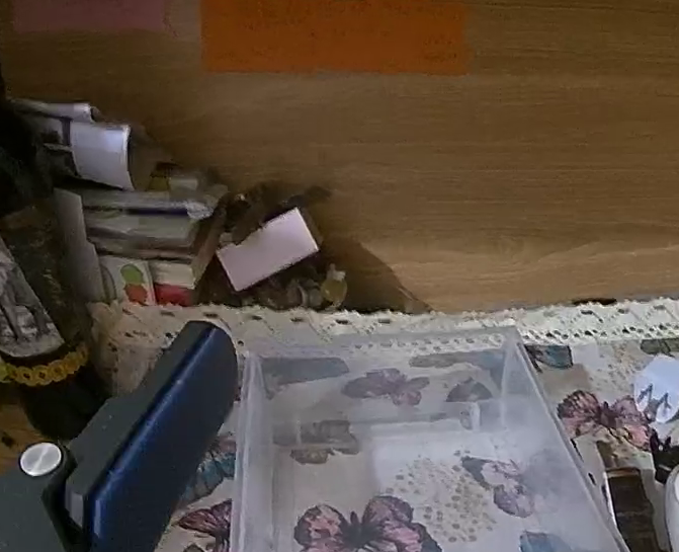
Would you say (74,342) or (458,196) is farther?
(458,196)

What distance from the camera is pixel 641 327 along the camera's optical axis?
0.468 meters

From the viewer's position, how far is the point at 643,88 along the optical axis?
0.459 meters

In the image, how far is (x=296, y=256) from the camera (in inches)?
18.10

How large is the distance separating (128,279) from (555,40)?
37.3 cm

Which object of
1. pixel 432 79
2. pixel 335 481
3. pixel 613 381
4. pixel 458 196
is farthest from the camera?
pixel 458 196

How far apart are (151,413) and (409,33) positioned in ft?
1.384

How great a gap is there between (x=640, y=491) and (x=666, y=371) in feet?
0.323

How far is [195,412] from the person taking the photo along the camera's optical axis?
0.329 feet

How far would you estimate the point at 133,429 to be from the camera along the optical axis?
86 mm

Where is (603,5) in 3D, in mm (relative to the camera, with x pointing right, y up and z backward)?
(206, 213, -428)

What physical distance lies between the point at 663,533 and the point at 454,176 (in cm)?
32.4

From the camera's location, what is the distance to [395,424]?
0.409m

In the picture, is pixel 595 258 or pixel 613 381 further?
pixel 595 258

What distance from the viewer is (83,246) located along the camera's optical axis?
1.310 ft

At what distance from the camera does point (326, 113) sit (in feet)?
1.587

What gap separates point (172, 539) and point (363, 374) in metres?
0.179

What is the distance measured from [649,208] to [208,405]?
51.2cm

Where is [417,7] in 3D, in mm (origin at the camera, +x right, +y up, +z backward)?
(55, 202, -439)

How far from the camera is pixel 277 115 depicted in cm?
48.6

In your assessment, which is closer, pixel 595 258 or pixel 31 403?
pixel 31 403

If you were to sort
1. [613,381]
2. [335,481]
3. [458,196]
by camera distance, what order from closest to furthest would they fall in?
[335,481] < [613,381] < [458,196]

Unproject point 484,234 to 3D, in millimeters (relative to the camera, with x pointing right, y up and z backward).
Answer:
(125, 35, -529)
